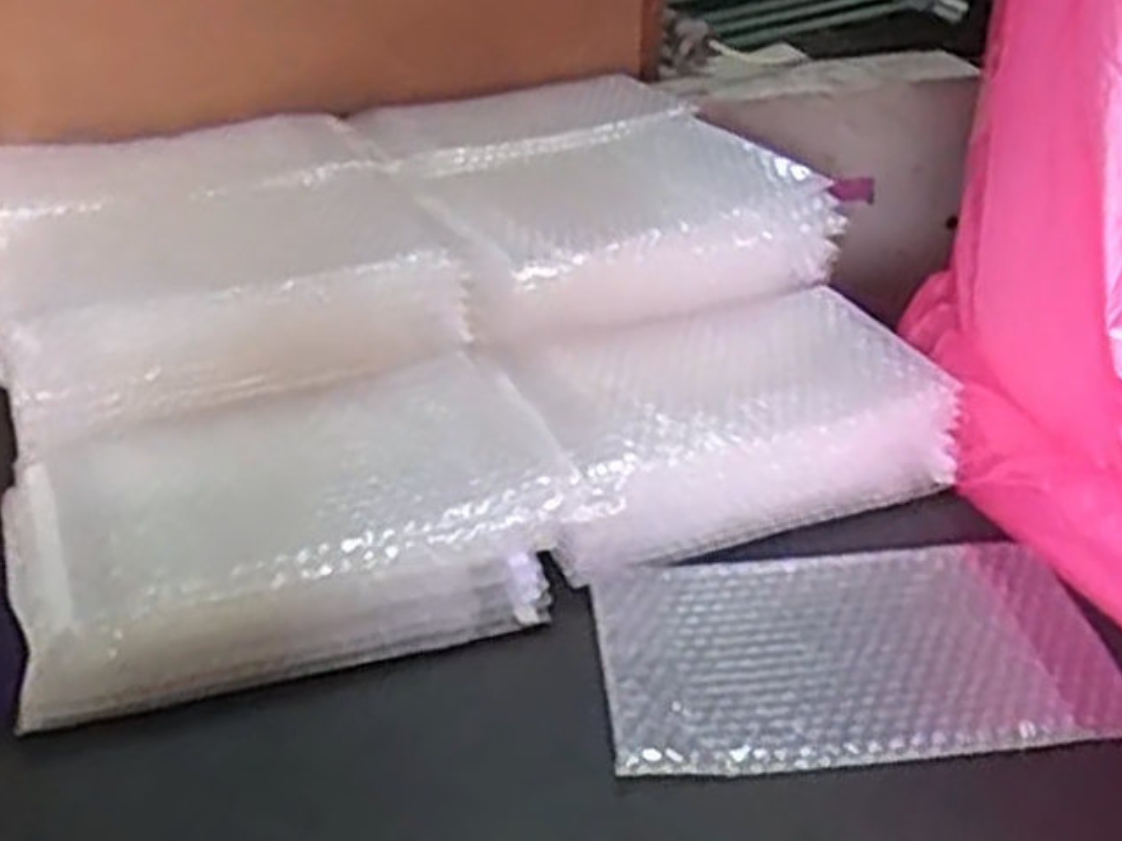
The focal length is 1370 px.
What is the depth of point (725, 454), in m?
0.934
